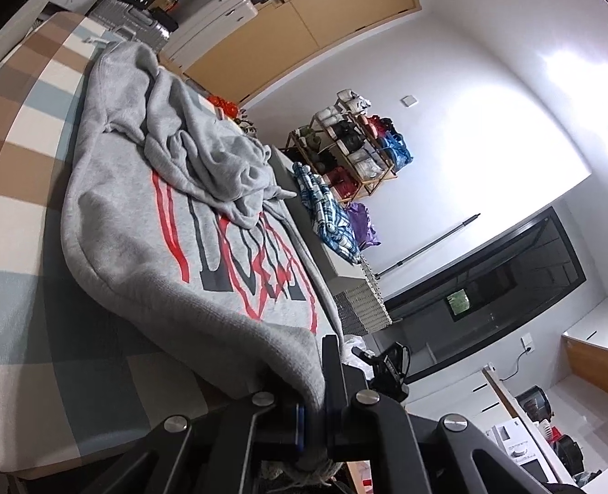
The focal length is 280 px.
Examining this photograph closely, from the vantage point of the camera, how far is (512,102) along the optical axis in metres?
1.343

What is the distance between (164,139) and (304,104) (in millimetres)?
2011

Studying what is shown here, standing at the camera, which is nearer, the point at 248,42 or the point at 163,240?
the point at 163,240

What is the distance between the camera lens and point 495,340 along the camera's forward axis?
1.546 m

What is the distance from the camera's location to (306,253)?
0.565m

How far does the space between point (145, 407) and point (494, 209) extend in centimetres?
172.9

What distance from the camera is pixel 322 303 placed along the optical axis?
0.538m

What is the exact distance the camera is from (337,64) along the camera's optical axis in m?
1.997

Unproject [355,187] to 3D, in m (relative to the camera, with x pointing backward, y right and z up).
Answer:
(-1.570, 0.290, 0.342)

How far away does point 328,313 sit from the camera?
1.753ft

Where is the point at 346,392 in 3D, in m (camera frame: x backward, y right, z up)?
(-0.084, 0.014, -0.048)

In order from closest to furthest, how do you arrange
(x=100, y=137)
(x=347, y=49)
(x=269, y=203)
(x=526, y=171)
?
1. (x=100, y=137)
2. (x=269, y=203)
3. (x=526, y=171)
4. (x=347, y=49)

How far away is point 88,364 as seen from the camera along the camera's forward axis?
12.0 centimetres

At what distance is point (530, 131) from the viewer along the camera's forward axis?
4.172 ft

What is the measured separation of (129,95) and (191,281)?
0.250 meters

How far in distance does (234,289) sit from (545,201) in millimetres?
1794
